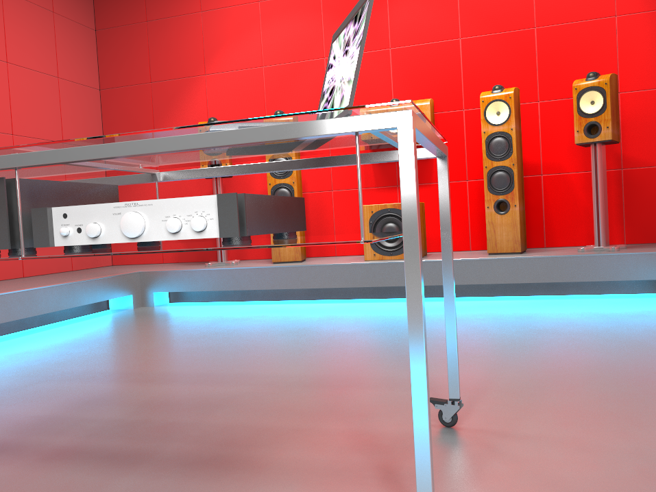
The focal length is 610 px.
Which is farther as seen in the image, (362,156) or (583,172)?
(583,172)

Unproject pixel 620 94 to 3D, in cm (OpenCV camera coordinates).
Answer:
(192, -99, 401)

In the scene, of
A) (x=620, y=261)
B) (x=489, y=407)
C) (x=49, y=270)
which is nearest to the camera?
(x=489, y=407)

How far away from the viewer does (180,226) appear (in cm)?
109

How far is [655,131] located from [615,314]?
1.72 metres

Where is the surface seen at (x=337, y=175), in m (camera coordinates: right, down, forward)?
(0.07, -0.54, 4.59)

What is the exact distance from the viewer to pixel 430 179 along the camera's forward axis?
4396 mm

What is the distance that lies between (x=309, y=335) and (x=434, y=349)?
2.17 feet

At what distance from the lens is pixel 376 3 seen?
444cm

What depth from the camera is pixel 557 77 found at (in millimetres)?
4116

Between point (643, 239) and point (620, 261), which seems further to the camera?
point (643, 239)

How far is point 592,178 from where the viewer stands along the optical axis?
3.64 metres

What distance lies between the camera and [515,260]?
3501mm

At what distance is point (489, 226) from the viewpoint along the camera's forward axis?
12.5 ft

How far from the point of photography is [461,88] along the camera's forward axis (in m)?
4.30

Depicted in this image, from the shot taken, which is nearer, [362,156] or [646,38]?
[362,156]

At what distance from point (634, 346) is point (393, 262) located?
1.68 m

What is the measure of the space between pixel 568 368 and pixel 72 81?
436 centimetres

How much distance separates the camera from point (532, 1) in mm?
4136

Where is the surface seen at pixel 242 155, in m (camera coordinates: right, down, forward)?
(-0.21, -0.22, 1.47)

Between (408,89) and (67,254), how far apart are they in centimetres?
362

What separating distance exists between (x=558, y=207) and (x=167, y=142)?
362 centimetres

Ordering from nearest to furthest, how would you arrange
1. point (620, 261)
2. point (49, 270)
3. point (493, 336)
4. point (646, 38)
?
point (493, 336), point (620, 261), point (646, 38), point (49, 270)
